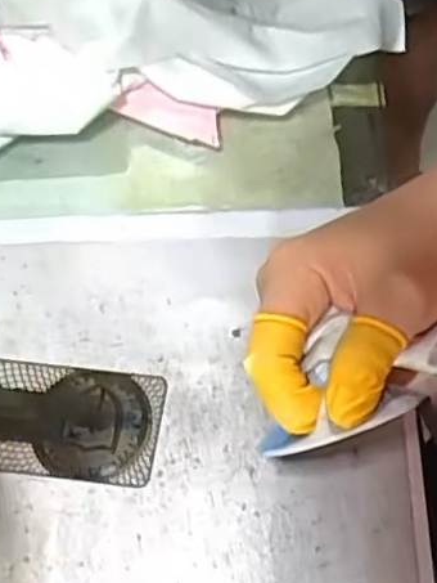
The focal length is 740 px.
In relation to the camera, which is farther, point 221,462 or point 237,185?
point 237,185

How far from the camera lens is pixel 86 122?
0.40 meters

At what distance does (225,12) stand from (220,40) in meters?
0.03

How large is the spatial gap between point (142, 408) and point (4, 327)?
76 millimetres

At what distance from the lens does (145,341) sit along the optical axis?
1.073ft

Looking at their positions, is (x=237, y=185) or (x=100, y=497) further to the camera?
(x=237, y=185)

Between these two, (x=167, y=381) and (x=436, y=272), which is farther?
(x=167, y=381)

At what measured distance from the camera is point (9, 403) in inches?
12.57

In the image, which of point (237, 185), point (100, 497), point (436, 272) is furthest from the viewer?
point (237, 185)

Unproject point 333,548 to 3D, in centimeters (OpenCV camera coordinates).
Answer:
(4.5, 10.0, 27.7)

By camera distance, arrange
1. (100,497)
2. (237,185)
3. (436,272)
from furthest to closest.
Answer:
(237,185) > (100,497) > (436,272)

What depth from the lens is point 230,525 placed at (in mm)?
285

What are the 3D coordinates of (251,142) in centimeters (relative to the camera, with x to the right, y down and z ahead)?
(1.7, -7.5, 38.3)

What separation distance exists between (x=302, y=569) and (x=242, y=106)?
0.755ft

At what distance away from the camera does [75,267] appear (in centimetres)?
35.0

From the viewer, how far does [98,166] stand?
0.38 meters

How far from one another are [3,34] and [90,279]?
145 millimetres

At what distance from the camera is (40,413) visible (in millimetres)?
316

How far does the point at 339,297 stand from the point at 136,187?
150 millimetres

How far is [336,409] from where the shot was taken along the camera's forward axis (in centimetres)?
23.5

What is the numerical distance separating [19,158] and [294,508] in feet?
0.74

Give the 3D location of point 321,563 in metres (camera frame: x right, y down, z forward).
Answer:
(0.040, 0.105, 0.275)

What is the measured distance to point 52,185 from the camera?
38.0cm
